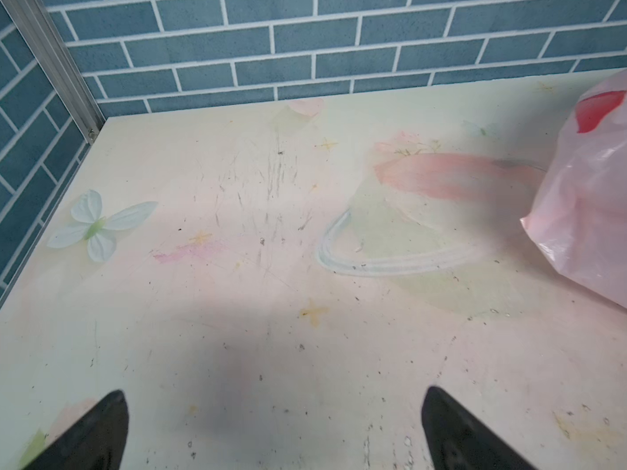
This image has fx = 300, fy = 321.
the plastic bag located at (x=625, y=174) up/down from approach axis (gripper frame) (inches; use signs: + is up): 1.1
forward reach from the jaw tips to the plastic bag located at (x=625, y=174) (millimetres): 123
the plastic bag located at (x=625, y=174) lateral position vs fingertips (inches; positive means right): 8.9
